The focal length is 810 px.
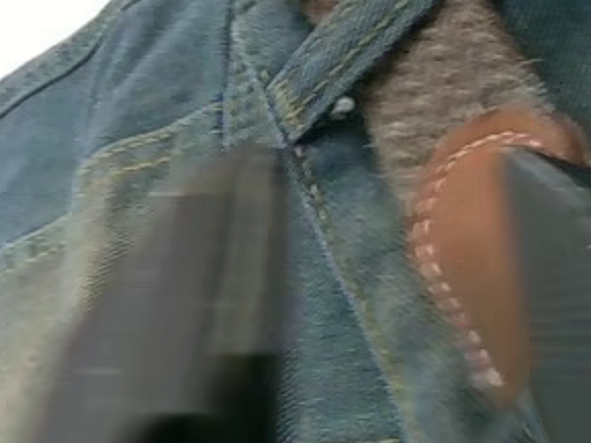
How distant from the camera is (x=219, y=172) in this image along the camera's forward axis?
0.290ft

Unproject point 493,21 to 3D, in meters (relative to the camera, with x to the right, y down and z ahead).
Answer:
(0.030, -0.030, 0.117)

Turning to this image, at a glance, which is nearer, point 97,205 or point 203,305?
point 203,305

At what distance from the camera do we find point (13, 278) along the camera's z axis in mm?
228

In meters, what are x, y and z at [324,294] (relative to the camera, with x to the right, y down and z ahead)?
(0.005, 0.013, 0.142)

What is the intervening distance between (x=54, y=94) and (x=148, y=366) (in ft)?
0.65

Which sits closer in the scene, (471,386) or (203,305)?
(203,305)

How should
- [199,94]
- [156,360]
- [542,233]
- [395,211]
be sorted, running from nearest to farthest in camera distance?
[156,360]
[542,233]
[395,211]
[199,94]

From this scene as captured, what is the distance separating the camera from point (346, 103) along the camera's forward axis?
0.424ft

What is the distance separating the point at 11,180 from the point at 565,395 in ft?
0.68

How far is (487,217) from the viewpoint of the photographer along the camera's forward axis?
10.3 cm

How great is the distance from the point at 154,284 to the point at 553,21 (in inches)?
3.49

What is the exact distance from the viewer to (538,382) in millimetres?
83

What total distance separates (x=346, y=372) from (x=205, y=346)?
0.08 m

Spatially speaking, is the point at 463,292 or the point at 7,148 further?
the point at 7,148

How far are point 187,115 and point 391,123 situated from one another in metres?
0.07

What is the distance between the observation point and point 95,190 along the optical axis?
0.19 metres

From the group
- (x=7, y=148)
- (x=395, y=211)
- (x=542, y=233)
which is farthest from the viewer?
(x=7, y=148)

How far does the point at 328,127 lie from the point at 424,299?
0.04 m

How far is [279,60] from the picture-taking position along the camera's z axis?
0.15 m

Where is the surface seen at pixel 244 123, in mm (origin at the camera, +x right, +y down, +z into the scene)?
(-9, -18, 149)

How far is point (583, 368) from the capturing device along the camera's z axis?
2.88 inches

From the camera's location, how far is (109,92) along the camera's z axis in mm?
211
